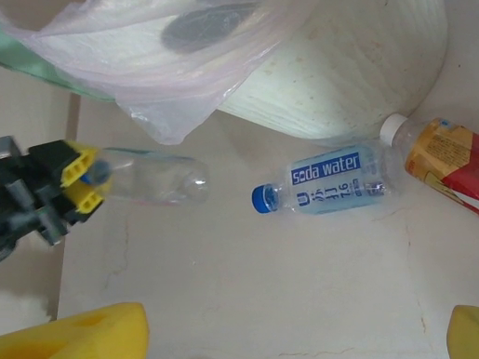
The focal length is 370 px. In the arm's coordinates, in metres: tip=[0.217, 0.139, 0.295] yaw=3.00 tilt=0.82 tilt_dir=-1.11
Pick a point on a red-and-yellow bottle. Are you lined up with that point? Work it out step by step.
Red-and-yellow bottle: pixel (462, 168)
Going straight down, the gripper lands at: (458, 278)
Gap right in the image: about 0.017 m
Gap up in the image: about 0.087 m
Image right, in the arm's axes = (cos(yaw), sin(yaw)) = (cos(3.00), sin(3.00)) = (-0.990, 0.141)
Image up, in the arm's axes = (-sin(yaw), cos(yaw)) = (-0.141, -0.990)
Move = gap right * image right + gap up * image up = 0.017 * (-0.990, 0.141) + 0.087 * (-0.141, -0.990) = (-0.029, -0.084) m
Goal = tip + move = (0.217, 0.139) + (-0.029, -0.084) = (0.188, 0.055) m
Length of the move = sqrt((-0.029)^2 + (-0.084)^2) = 0.089 m
Lined up (within 0.02 m)? 0.089 >= 0.02, so no
